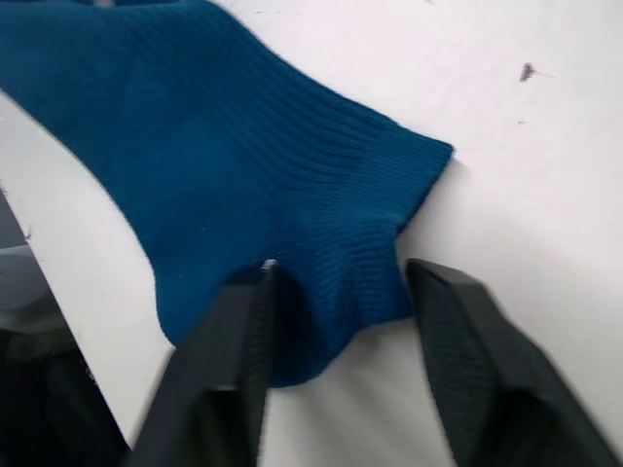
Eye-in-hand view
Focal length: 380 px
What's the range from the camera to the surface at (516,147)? 10.5 centimetres
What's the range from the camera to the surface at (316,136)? 11.0 centimetres
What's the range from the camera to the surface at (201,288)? 10.6 centimetres
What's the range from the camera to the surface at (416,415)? 9.2 centimetres
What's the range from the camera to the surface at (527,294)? 9.4 centimetres
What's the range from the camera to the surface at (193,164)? 11.9 centimetres
